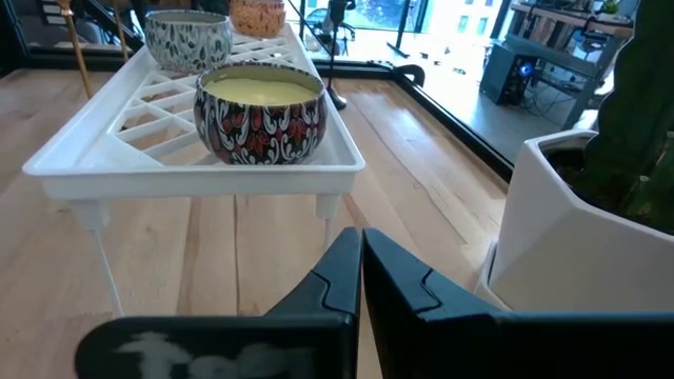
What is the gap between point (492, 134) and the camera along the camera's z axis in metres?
2.747

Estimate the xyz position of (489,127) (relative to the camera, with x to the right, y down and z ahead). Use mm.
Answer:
(1268, -504, 2842)

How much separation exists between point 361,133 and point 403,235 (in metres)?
0.233

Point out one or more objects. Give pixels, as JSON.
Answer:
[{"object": "white lattice tray", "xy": [125, 158]}]

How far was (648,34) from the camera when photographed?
0.624ft

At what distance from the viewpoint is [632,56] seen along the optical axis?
0.199m

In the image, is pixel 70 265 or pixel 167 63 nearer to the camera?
pixel 167 63

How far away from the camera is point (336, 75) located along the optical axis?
76.1 centimetres

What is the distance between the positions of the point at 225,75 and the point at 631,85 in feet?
0.761

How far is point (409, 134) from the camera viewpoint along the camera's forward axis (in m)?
0.563

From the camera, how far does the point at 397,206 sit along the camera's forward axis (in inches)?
15.71

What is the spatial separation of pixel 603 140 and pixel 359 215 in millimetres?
223

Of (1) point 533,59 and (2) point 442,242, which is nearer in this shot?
(2) point 442,242

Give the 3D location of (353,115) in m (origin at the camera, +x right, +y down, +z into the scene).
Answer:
(0.031, -0.127, 0.599)

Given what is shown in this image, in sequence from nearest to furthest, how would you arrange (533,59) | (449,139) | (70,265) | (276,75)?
(276,75) < (70,265) < (449,139) < (533,59)

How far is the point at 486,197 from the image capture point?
0.437 meters

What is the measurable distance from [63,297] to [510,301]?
0.339 meters

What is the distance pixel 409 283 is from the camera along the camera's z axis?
0.070 m
